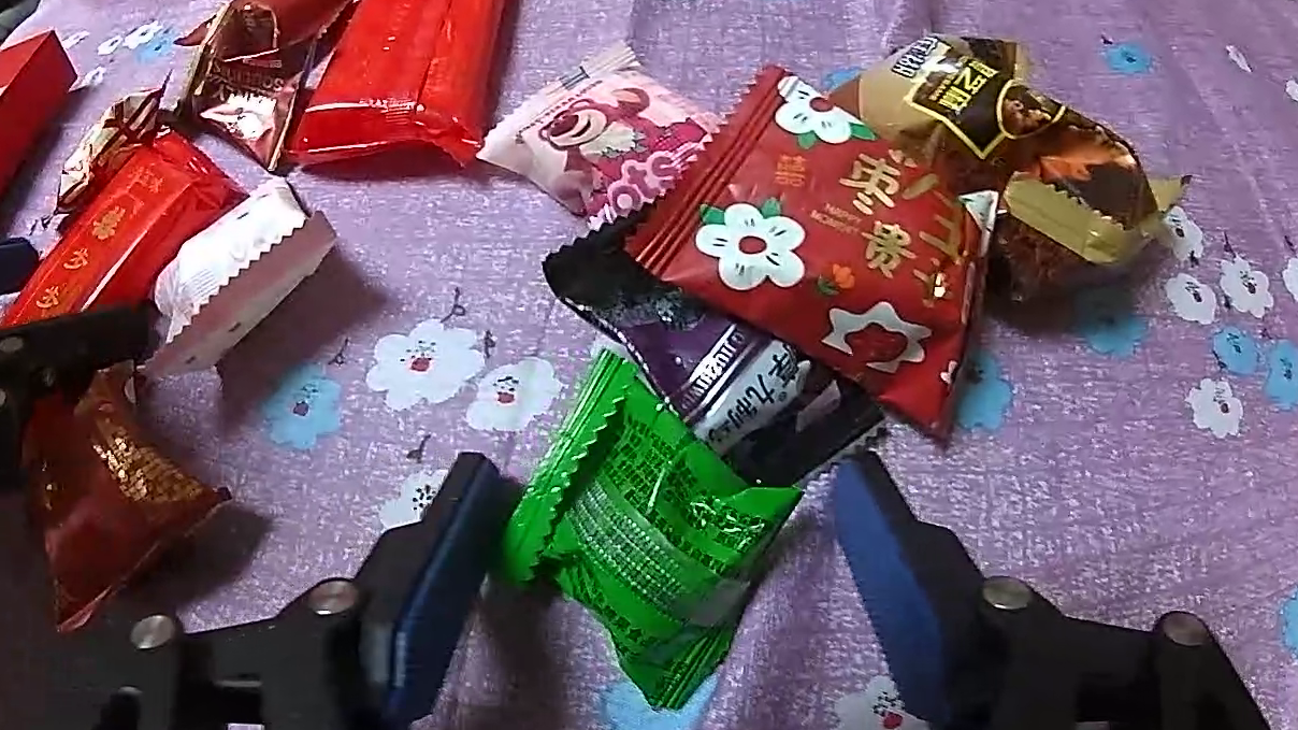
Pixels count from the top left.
What's the dark red snack packet at pixel (805, 228)'s width?
A) 0.03 m B) 0.04 m C) 0.06 m
Answer: C
Tell me the distance from the viewpoint to the dark red snack packet at pixel (805, 228).
A) 0.12 m B) 0.22 m
Answer: A
How far off is the crinkled packet at pixel (632, 514) from whoever took this picture?
A) 0.11 m B) 0.21 m
Answer: A
